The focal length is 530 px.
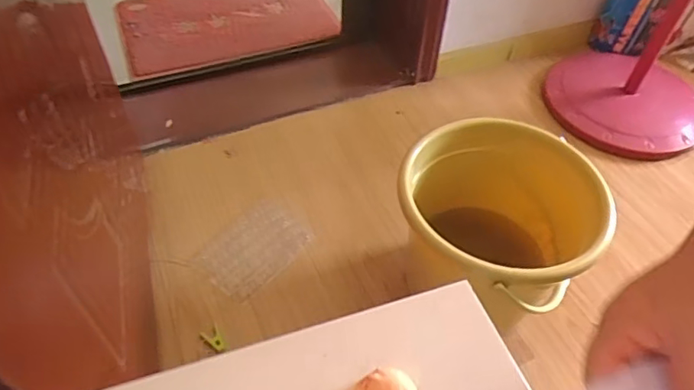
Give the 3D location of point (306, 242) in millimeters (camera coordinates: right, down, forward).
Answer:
(-87, 102, 1138)

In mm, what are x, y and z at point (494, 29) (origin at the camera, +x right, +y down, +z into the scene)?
(444, -499, 1590)

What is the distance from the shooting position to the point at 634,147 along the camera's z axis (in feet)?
4.422

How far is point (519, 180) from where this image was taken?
104.5cm

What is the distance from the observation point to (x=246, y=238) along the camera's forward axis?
1122mm

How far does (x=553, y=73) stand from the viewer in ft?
5.013

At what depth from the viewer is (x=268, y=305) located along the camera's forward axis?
40.59 inches

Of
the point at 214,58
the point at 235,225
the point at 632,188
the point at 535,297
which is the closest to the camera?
the point at 535,297

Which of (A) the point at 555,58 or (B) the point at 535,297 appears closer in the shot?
(B) the point at 535,297

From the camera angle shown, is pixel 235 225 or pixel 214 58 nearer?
pixel 235 225

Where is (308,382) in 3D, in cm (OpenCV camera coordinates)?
(-3.4, 16.5, 46.4)

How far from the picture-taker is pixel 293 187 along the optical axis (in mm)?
1229

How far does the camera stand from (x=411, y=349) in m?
0.485

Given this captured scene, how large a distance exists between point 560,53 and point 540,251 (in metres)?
0.815

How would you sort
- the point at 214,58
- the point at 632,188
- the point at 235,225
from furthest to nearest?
the point at 214,58 → the point at 632,188 → the point at 235,225

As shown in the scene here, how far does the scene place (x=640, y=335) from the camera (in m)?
0.278

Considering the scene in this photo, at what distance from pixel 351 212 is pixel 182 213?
0.369 m

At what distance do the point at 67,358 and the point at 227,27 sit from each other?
1.056 meters

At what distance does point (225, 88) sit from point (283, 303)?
69.8 cm

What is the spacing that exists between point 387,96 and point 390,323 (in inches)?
39.89

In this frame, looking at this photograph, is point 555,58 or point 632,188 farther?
point 555,58

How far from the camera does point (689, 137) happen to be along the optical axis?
1374 millimetres

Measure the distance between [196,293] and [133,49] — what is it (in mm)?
793
